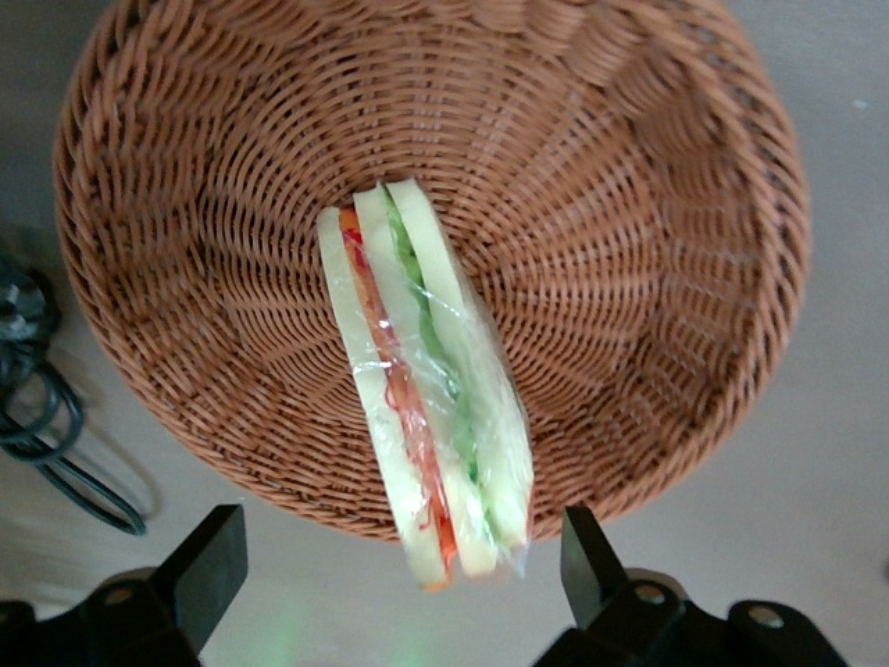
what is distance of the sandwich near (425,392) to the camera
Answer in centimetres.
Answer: I'd estimate 19.7 cm.
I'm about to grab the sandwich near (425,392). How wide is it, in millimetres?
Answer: About 57 mm.
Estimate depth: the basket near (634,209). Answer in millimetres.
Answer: Estimated at 224 mm.
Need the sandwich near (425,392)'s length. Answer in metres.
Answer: Somewhere around 0.151 m.
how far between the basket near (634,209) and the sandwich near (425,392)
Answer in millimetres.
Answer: Close to 116 mm.
